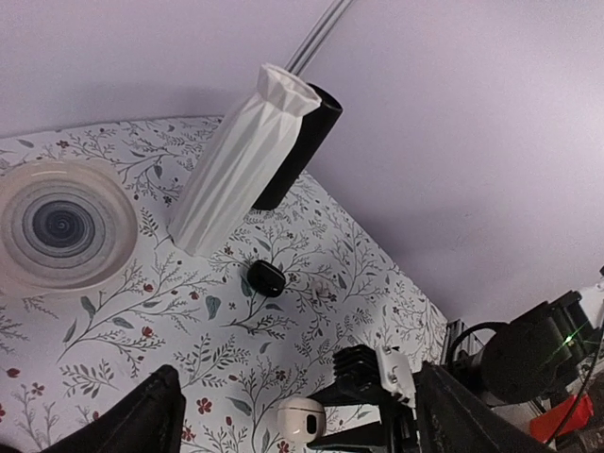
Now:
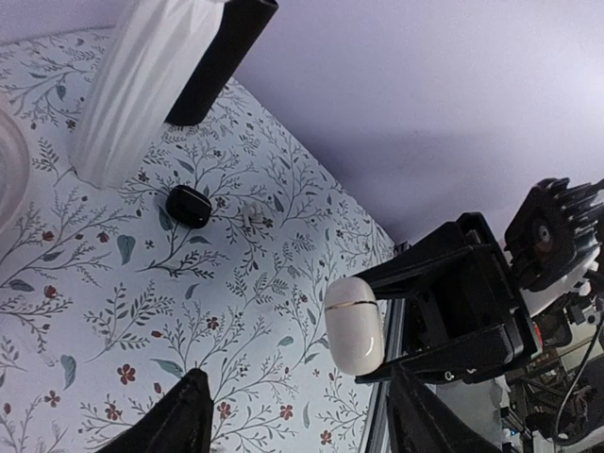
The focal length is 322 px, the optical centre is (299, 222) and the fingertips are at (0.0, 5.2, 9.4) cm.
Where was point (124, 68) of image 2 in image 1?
[222, 166]
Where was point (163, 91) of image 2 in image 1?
[253, 185]
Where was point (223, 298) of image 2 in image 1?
[291, 356]
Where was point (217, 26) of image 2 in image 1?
[297, 134]
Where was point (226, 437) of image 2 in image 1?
out of view
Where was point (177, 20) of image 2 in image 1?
[269, 129]
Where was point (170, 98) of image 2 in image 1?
[257, 191]
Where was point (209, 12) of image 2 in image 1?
[293, 124]
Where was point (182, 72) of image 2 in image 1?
[269, 171]
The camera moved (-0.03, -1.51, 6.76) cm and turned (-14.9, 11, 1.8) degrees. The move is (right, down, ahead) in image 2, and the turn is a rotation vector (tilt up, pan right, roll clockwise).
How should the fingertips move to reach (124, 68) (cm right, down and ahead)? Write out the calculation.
Match in image 1: (222, 166)
Lens distortion: too large to triangulate
Estimated depth ≈ 20.0 cm
Right of the camera ≈ -13.2 cm
Down from the camera ≈ -11.6 cm
Offset = (right, down, depth) − fingertips = (-13.2, -11.6, 20.0) − (0.0, 5.2, 9.4) = (-13.2, -16.8, 10.6) cm
Would closing now pinch that exact spot? no
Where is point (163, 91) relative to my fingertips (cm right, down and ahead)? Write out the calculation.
Match in image 1: (253, 185)
Lens distortion: too large to triangulate
Estimated depth ≈ 22.9 cm
Right of the camera ≈ -10.9 cm
Down from the camera ≈ -10.6 cm
Offset = (right, down, depth) − fingertips = (-10.9, -10.6, 22.9) − (0.0, 5.2, 9.4) = (-10.9, -15.8, 13.5) cm
Would closing now pinch that exact spot? no
